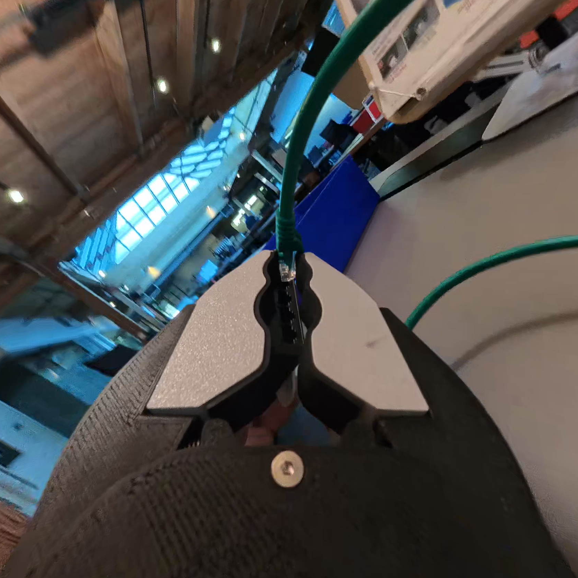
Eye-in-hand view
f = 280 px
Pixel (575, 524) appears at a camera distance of 0.100 meters.
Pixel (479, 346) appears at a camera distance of 0.170 meters.
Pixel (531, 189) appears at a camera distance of 0.221 meters.
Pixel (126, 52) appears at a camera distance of 3.382 meters.
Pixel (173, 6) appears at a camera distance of 3.389 meters.
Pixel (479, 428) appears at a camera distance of 0.062 meters.
